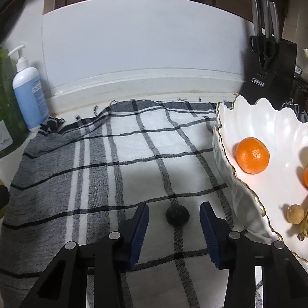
Compute the depth of the small dark fruit seen at (178, 216) in camera coordinates. Answer in centimetres. Round it. 14
From this vantage point, how far off is the point at (295, 128) (centimetres)? Round it. 19
The bowl seen at (246, 124) from the checked cloth seen at (96, 169), distance (centimetres)? Round it. 22
which of the point at (150, 269) and the point at (191, 184) does the camera see from farther away point at (191, 184)
What distance separates the bowl seen at (246, 124) from the camera (centimetres)? Round it. 19
Need to know the nearer one: the point at (285, 223) or the checked cloth seen at (96, 169). point at (285, 223)
